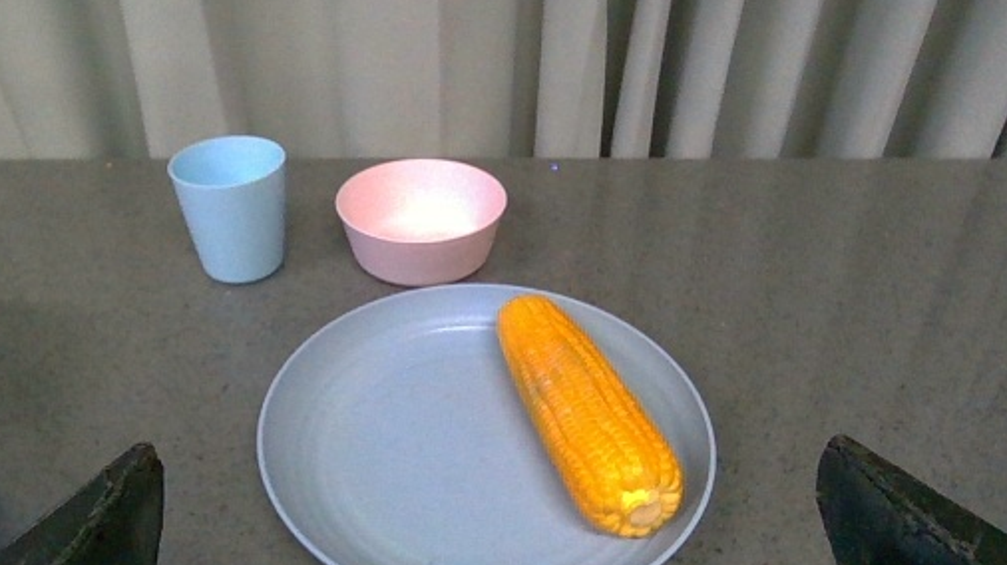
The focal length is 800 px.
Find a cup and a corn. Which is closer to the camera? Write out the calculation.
Cup: pixel (243, 195), depth ≈ 50.2 cm
Corn: pixel (617, 468), depth ≈ 34.4 cm
Compare the depths: 34.4 < 50.2
Closer: corn
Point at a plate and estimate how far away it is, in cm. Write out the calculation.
Pixel: (406, 468)
Endpoints: (257, 452), (715, 452)
Size in pixels = 715 - 257 = 458 px
Actual size ≈ 21.8 cm
Depth = focal length · actual size / size in pixels = 800 · 21.8 / 458 = 38.1 cm
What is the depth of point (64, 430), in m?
0.43
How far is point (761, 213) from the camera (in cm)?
62.9
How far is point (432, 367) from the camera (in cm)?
46.2
